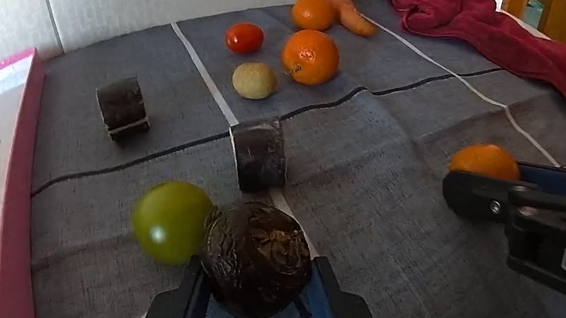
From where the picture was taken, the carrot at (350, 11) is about 0.29m away.
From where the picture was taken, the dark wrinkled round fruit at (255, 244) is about 0.10m away.
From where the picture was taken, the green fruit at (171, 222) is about 0.12m away.
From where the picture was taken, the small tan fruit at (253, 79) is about 0.20m away.
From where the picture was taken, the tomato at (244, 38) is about 0.25m away.
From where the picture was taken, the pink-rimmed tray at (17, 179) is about 0.14m away.
